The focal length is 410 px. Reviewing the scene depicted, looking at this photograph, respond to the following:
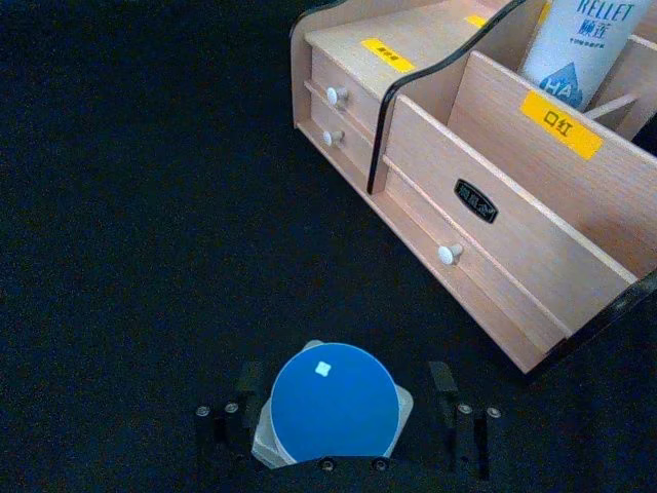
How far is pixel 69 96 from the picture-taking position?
1.246 feet

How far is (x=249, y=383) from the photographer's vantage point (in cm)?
14.6

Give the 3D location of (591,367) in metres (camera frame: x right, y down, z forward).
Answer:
(0.156, 0.071, 0.236)

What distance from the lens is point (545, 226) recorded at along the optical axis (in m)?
0.189

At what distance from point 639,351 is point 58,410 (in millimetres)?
333

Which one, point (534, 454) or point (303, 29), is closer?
point (534, 454)

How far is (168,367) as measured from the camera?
0.226 meters

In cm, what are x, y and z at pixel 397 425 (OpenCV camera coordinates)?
(2.8, 7.0, 15.8)

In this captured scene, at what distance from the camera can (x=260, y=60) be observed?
1.436 feet

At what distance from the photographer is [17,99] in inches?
14.69

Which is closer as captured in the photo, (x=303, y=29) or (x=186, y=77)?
(x=303, y=29)

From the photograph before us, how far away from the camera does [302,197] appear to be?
1.025 ft

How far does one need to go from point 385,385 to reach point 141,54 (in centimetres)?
43.6

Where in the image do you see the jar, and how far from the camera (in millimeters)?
[334,406], 163 millimeters

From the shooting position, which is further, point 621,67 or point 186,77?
point 186,77

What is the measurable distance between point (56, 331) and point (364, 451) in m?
0.195

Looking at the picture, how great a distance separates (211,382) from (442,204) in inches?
6.69

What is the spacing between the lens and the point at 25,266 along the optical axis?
0.863 feet
